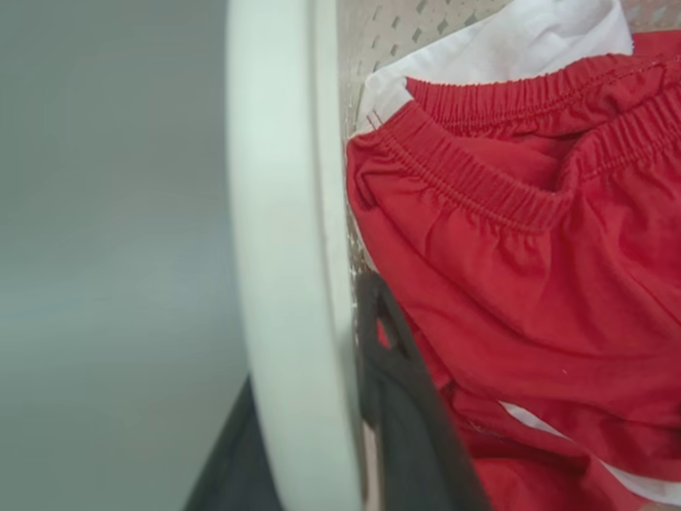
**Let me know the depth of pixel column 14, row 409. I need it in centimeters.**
The camera is 20.1 cm from pixel column 14, row 409.

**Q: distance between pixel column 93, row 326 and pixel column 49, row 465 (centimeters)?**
My estimate is 6.3 cm.

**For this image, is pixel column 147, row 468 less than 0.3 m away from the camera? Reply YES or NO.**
YES

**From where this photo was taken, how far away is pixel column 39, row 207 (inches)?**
It's roughly 8.4 in from the lens.

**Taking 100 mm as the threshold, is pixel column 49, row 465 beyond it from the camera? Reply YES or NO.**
YES

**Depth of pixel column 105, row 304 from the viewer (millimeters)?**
211 mm.

